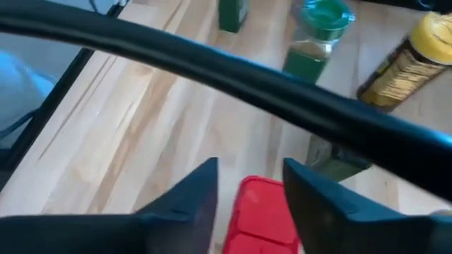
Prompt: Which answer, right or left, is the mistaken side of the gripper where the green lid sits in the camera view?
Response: left

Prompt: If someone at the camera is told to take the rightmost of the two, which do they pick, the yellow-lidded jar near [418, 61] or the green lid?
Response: the yellow-lidded jar

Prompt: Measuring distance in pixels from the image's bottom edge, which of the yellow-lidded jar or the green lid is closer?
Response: the yellow-lidded jar

